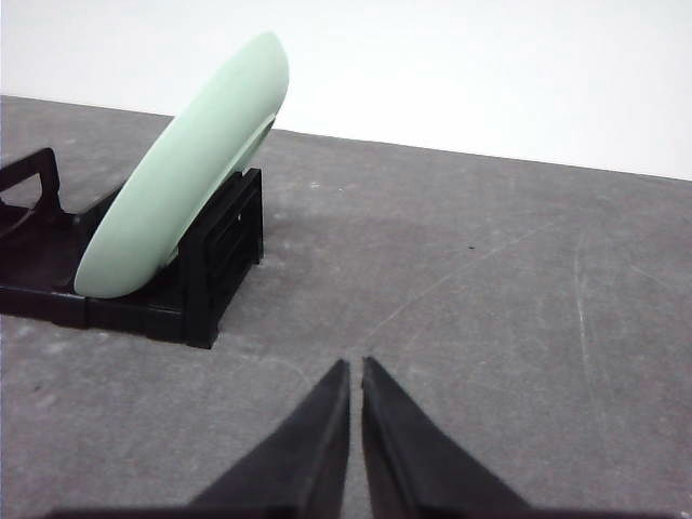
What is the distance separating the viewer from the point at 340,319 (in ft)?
1.14

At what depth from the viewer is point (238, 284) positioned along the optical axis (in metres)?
0.37

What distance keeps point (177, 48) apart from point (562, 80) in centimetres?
52.4

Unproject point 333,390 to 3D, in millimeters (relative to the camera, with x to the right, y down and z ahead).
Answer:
(-5, 28, 104)

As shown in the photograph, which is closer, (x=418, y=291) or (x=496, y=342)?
(x=496, y=342)

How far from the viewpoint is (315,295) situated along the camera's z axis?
1.218ft

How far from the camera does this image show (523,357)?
329 mm

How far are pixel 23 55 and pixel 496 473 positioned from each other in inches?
32.70

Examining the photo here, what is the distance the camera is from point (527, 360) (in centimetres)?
32.8

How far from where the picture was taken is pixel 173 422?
26.0 cm

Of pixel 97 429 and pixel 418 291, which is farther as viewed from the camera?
pixel 418 291

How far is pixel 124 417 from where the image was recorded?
260 millimetres

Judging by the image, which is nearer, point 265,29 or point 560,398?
point 560,398

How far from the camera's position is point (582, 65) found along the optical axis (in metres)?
0.64

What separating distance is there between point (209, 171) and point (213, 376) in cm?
12.4

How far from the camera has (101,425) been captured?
0.26 metres

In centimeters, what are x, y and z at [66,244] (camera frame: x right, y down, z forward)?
(-23.2, -1.1, 39.4)

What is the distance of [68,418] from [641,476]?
0.987 feet

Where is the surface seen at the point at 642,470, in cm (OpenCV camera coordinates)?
(15.2, 11.2, 25.9)

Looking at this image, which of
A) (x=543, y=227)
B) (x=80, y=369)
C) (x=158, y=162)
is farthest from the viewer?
(x=543, y=227)

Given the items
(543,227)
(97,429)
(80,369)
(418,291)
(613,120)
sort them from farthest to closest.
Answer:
1. (613,120)
2. (543,227)
3. (418,291)
4. (80,369)
5. (97,429)

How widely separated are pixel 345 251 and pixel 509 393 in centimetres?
19.1

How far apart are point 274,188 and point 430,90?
28.0 centimetres
